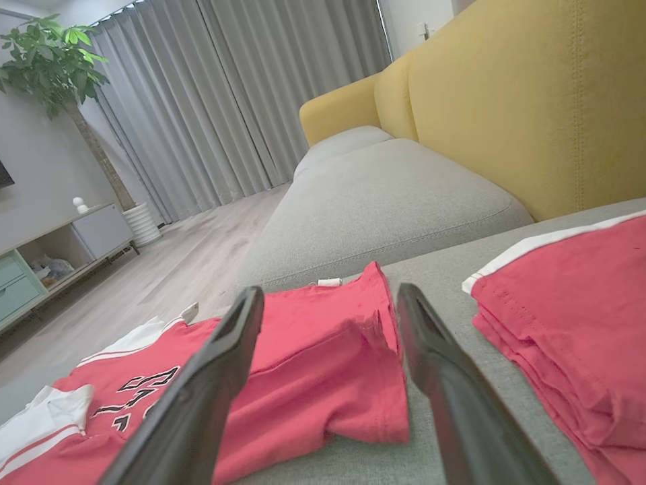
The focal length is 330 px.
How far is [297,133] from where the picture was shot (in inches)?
138.95

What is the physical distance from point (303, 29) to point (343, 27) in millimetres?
369

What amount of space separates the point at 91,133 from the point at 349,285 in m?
3.503

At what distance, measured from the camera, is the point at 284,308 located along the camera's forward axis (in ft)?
1.174

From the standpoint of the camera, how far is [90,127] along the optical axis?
3.066 meters

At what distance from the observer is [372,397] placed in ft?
0.641

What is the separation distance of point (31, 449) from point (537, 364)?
15.23 inches

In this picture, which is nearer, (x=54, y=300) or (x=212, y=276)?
(x=212, y=276)

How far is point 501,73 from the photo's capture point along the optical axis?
22.82 inches

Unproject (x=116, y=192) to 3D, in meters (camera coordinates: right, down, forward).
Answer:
(-1.923, -0.464, 3.121)

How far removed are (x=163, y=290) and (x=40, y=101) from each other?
2.253 metres

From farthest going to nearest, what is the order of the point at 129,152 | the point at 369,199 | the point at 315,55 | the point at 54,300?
the point at 129,152
the point at 315,55
the point at 54,300
the point at 369,199

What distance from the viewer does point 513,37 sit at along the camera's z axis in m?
0.525

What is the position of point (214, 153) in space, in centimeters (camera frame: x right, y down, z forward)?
(-115.5, -95.0, 364.4)

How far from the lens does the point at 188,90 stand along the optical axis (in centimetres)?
344.9

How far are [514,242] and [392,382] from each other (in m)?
0.250

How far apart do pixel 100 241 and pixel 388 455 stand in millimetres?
2941

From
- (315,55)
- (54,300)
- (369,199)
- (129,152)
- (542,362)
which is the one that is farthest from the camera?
(129,152)

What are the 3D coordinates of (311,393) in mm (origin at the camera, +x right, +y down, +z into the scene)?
(-7, 96, 204)

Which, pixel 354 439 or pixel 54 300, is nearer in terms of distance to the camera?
pixel 354 439

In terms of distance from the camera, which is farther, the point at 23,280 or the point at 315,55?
the point at 315,55

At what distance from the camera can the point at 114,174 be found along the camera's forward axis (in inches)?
122.12

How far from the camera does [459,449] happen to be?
59 millimetres
